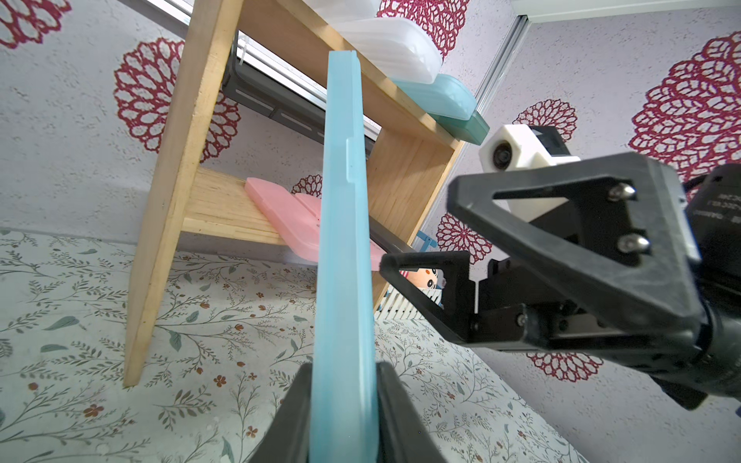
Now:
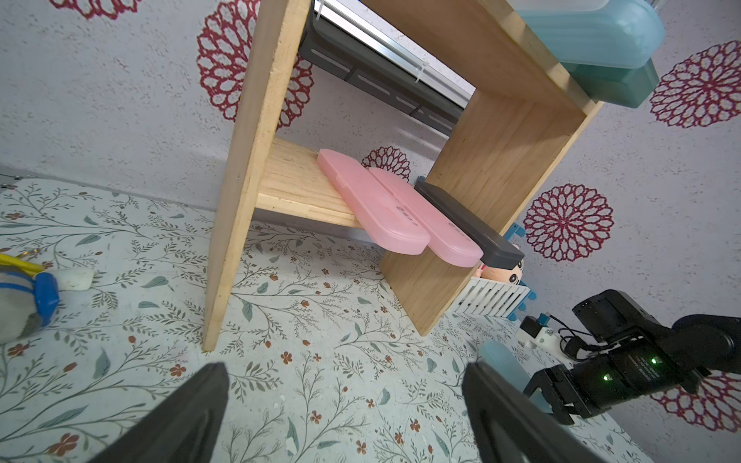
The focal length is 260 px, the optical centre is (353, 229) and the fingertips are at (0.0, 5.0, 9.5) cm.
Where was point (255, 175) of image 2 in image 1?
[180, 201]
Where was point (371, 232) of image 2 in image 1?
[293, 246]
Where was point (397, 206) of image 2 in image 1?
[317, 224]
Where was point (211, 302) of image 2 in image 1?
[134, 332]
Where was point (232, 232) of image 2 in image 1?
[157, 256]
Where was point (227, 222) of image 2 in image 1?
[151, 249]
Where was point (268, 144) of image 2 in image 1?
[192, 173]
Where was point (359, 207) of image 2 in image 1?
[282, 226]
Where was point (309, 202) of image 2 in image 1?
[235, 224]
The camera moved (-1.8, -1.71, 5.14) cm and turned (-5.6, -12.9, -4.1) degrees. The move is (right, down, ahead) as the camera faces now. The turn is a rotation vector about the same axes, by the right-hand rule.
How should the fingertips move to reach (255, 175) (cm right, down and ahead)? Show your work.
Same point in image 1: (180, 201)
Lens distortion: small
Without the rotation = (180, 201) rotated by (5.6, 12.9, 4.1) degrees = (255, 170)
Parallax in y = 170 - 175 = -5 px, too small to triangulate
Depth ~ 21.9 cm
Right of the camera ~ -8.2 cm
Down from the camera ~ -4.2 cm
From the fingertips = (right, down, depth) - fingertips = (-8.2, -4.2, 21.9) - (0.0, 5.0, 9.5) = (-8.2, -9.2, 12.4) cm
Is that point where the fingertips would close? no
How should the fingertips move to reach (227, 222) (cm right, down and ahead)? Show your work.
Same point in image 1: (151, 249)
Lens distortion: small, but non-square pixels can throw off triangulation
Depth ~ 27.8 cm
Right of the camera = (x - centre x) * depth / focal length = (227 - 353) * 27.8 / 260 = -13.5 cm
Down from the camera = (y - centre y) * depth / focal length = (222 - 229) * 27.8 / 260 = -0.7 cm
From the fingertips = (right, down, depth) - fingertips = (-13.5, -0.7, 27.8) - (0.0, 5.0, 9.5) = (-13.5, -5.7, 18.3) cm
Is that point where the fingertips would close? no
